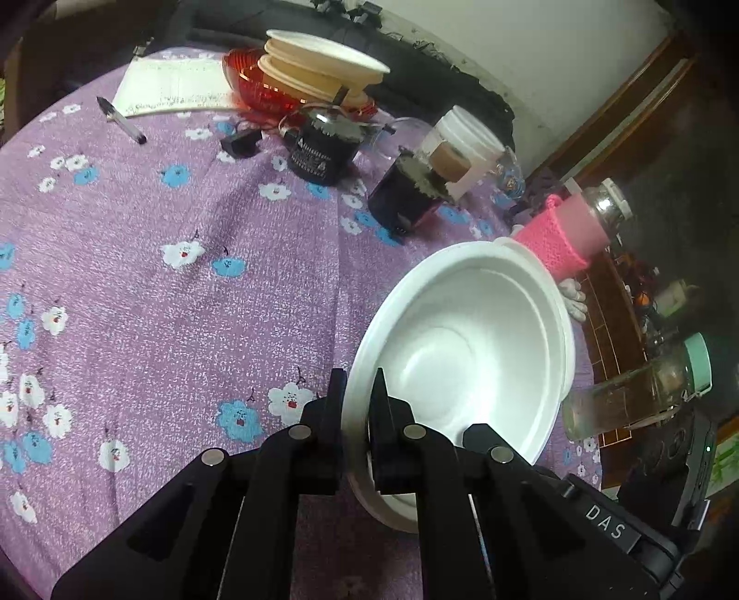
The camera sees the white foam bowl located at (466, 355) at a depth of 6.0 inches.
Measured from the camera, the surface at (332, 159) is 8.5 inches away.
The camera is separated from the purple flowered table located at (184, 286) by 5.5 inches.
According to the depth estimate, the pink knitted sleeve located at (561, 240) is 8.8 inches from the camera.
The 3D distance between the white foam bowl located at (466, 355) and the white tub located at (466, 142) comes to 9.1 inches.
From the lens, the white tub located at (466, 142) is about 10.0 inches away.
